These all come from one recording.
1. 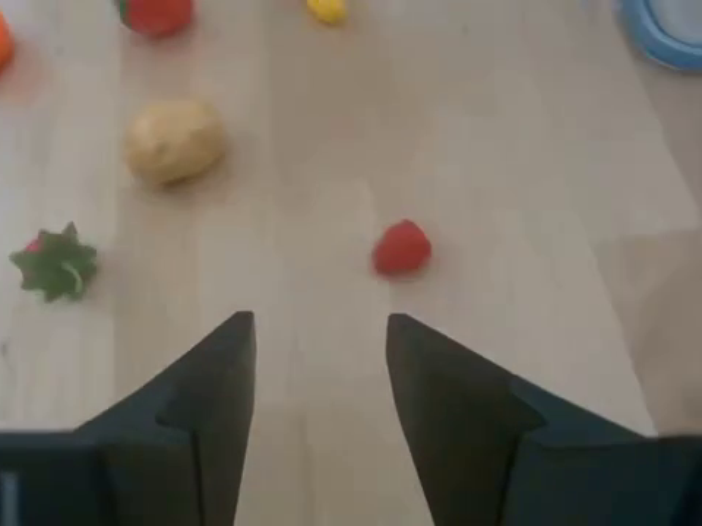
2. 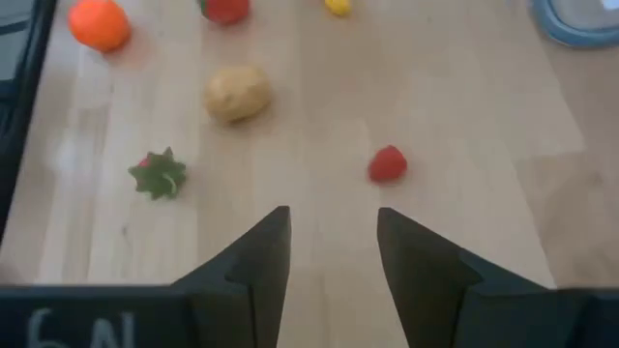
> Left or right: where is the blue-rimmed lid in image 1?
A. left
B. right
B. right
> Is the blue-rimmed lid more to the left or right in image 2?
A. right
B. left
A. right
